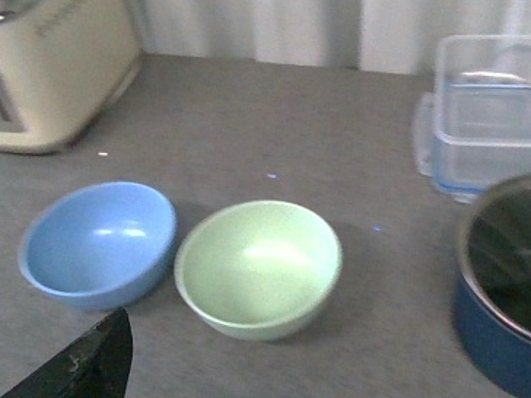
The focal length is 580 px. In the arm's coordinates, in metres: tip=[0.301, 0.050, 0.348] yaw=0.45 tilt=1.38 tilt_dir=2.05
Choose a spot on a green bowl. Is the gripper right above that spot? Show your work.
Green bowl: pixel (258, 267)
Going straight down, the gripper lands: below the image
Offset right in the image ≈ -0.087 m
Offset up in the image ≈ 0.290 m
Image right, in the arm's axes = (cos(yaw), sin(yaw)) = (cos(0.45), sin(0.45)) = (0.900, 0.435)
Image up, in the arm's axes = (-sin(yaw), cos(yaw)) = (-0.435, 0.900)
Move = offset right * image right + offset up * image up = -0.087 * (0.900, 0.435) + 0.290 * (-0.435, 0.900) = (-0.204, 0.223) m
Target = tip + move = (0.301, 0.050) + (-0.204, 0.223) = (0.097, 0.273) m
Distance to move = sqrt((-0.204)^2 + 0.223^2) = 0.302 m
Lined up (within 0.02 m)? 0.302 >= 0.02, so no
